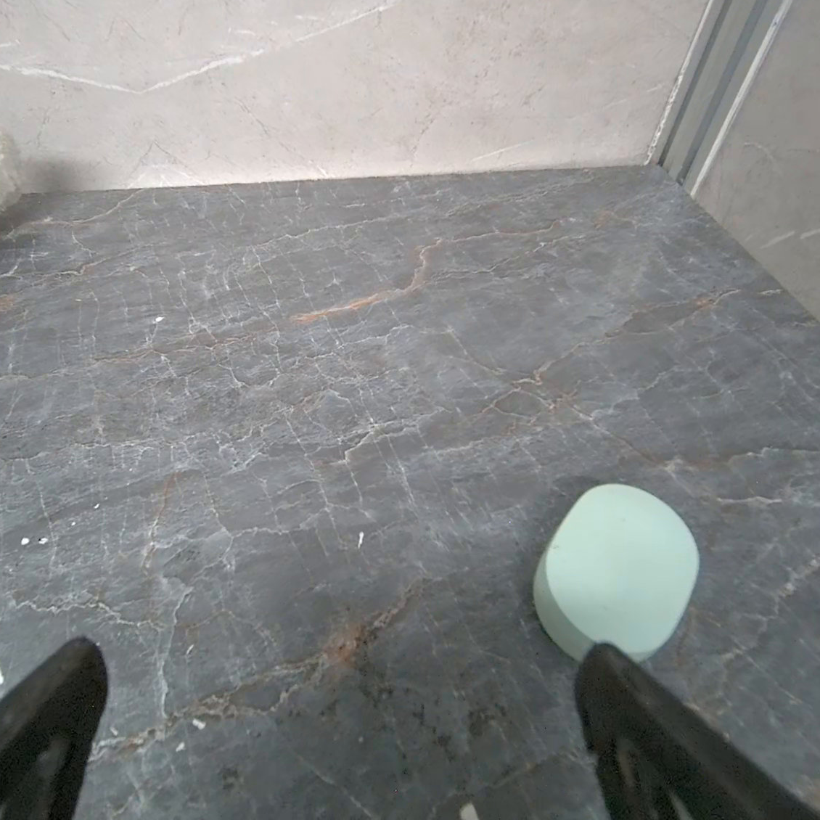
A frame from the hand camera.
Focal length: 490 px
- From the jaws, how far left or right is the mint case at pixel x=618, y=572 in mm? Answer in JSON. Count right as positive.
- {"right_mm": 92}
